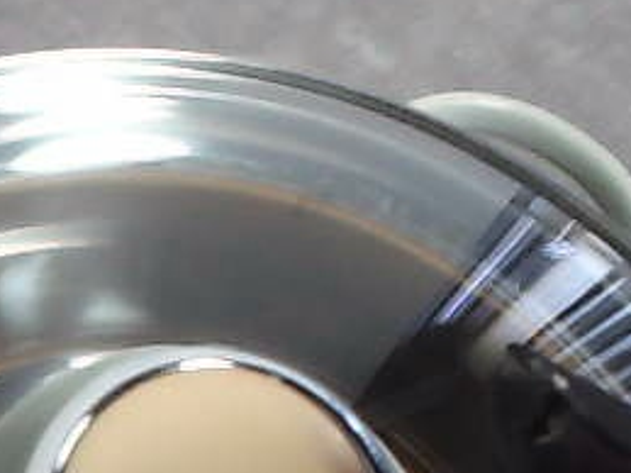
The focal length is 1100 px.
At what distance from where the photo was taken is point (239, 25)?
1.424 ft

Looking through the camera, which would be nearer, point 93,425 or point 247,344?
point 93,425

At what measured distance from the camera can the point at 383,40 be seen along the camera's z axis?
445mm

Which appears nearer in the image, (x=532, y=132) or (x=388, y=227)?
(x=388, y=227)

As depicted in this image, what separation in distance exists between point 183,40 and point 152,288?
21.3 cm

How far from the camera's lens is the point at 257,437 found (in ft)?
0.46

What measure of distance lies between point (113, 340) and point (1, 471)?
91 millimetres

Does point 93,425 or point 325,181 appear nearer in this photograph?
point 93,425

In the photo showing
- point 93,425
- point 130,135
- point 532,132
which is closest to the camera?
point 93,425

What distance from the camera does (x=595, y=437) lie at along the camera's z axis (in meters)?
0.11

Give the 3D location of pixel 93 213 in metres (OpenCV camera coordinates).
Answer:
(-0.045, -0.005, 0.223)

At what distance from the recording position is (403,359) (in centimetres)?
24.0

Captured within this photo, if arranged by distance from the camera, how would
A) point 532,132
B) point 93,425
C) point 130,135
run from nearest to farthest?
point 93,425, point 130,135, point 532,132

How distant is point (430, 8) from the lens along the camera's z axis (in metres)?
0.46

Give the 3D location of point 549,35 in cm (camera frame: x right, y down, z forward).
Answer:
(9.4, -8.2, 46.4)

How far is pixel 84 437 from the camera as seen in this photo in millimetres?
134

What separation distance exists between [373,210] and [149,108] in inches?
2.01

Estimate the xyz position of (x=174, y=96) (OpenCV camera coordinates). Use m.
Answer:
(-0.029, -0.029, 0.228)

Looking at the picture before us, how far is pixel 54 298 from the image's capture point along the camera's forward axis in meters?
0.23

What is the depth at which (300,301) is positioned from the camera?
0.24 m

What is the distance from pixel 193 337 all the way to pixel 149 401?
0.10 metres

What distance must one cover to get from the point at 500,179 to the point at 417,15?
0.23 m
